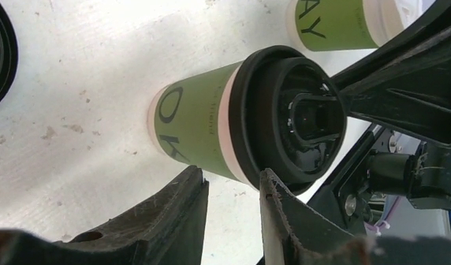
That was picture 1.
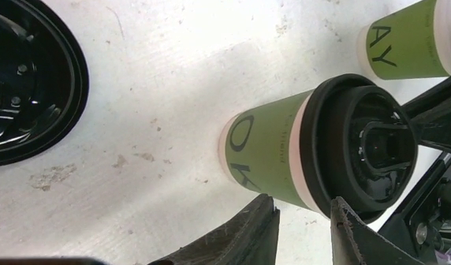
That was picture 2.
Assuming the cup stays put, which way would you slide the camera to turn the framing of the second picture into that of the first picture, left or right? right
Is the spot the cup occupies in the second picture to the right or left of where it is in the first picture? right
